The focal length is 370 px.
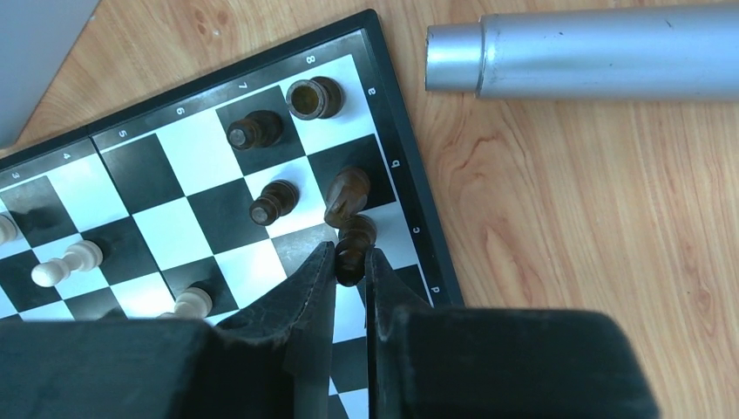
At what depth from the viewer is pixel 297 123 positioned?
160 millimetres

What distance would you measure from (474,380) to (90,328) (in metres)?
0.033

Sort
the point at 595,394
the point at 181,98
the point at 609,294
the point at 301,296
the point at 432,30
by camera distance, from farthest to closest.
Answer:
the point at 609,294 → the point at 181,98 → the point at 432,30 → the point at 301,296 → the point at 595,394

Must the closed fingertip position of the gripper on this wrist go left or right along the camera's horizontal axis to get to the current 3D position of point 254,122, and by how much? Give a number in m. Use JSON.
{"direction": "left", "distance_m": 0.036}

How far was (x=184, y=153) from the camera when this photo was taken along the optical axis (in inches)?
6.70

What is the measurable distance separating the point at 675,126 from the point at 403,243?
5.05 inches

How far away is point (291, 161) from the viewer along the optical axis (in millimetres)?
166

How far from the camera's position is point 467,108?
0.167 m

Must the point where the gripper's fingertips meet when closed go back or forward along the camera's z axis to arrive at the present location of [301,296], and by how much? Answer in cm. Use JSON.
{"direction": "back", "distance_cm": 5.9}

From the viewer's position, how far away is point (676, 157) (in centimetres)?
16.4

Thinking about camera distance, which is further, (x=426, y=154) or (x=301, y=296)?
(x=426, y=154)

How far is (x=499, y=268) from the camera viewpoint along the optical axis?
18.8 cm

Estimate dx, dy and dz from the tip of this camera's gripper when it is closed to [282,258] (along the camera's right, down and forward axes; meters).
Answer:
(-0.034, 0.007, 0.032)

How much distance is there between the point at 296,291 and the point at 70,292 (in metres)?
0.180

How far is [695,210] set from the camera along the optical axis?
0.170 m

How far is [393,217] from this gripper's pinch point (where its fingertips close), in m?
0.030

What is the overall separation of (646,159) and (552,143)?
0.042 metres

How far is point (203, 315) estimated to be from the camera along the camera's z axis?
187 millimetres

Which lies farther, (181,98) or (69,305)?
(69,305)

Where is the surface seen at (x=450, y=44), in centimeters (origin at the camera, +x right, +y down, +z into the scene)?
(3.1, -5.9, 13.7)

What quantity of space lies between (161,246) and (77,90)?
0.088 m

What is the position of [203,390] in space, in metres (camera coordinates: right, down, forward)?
(-0.017, 0.019, 0.038)

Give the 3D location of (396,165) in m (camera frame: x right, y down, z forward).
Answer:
(0.013, -0.018, 0.161)

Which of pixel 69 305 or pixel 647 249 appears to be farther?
pixel 69 305

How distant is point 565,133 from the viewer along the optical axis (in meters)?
0.165

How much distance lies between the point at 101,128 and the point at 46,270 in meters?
0.068

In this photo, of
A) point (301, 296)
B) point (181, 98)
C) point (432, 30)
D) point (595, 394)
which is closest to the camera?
point (595, 394)
